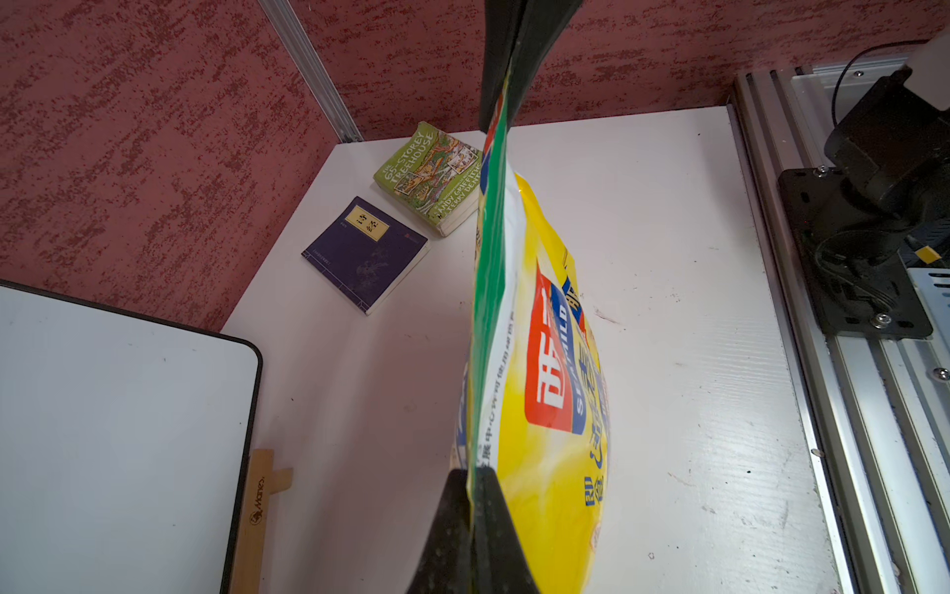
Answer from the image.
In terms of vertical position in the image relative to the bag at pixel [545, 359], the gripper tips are further down.
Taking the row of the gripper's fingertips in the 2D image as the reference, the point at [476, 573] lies below it.
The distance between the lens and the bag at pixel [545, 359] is 134 millimetres.
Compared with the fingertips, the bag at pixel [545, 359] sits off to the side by 29 millimetres right.
